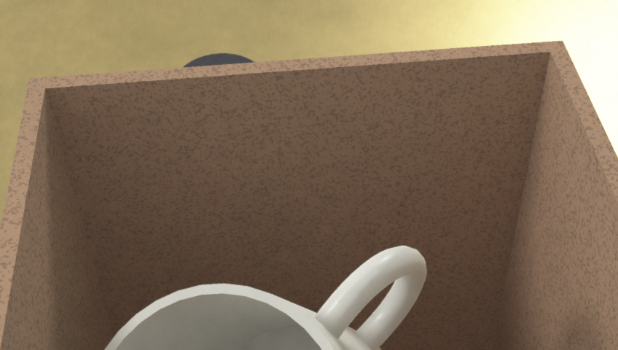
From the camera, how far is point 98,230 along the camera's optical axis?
40.0 cm

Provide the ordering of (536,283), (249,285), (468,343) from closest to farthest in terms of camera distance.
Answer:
1. (536,283)
2. (249,285)
3. (468,343)

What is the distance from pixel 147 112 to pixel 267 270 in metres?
0.105

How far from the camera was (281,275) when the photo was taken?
0.432m

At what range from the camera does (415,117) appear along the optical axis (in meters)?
0.372

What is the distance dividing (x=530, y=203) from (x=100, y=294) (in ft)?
0.631

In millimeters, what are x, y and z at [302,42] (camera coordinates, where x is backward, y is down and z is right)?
(-730, -101, -5)

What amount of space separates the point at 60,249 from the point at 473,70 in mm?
168

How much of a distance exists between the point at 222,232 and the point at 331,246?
0.049m

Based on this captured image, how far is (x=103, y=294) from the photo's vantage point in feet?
1.410

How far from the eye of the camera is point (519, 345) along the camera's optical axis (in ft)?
1.419

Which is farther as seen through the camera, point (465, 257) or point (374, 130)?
point (465, 257)

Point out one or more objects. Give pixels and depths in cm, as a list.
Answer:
- mug (272,328): 37.4 cm

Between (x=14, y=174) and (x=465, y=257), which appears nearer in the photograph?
(x=14, y=174)

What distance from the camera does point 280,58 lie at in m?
0.716

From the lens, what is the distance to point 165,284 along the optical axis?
1.405 ft

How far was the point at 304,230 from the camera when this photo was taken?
0.412m

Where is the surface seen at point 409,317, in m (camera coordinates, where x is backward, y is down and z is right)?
(-0.462, 0.069, 0.049)
